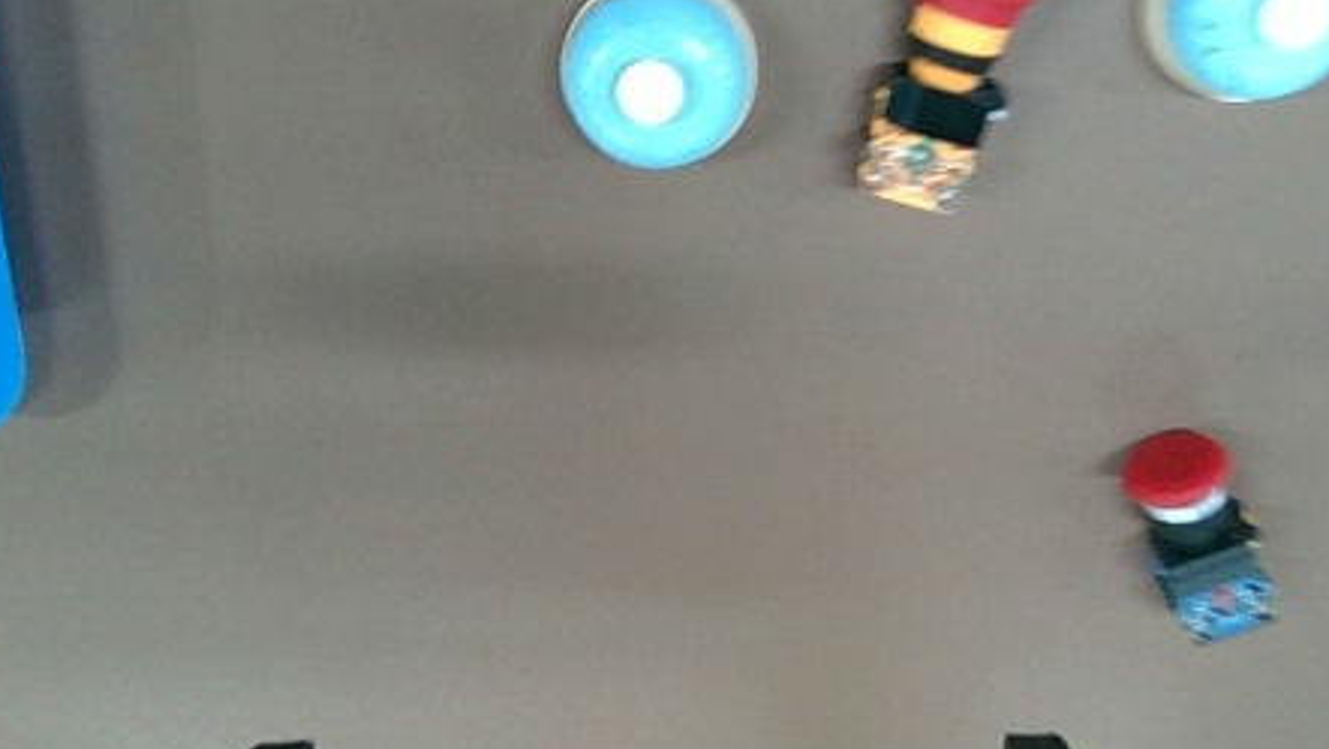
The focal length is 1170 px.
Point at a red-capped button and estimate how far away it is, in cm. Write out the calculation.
Pixel: (1174, 467)
Edges: (1121, 475), (1232, 461)
Apparent size = sqrt((1232 - 1121)**2 + (475 - 461)**2) = 112 px
Physical size ~ 3.9 cm
Depth = focal length * physical size / apparent size = 1170 * 3.9 / 112 = 40.7 cm
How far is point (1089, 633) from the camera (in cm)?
47.4
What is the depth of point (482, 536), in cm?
46.5
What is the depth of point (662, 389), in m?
0.437
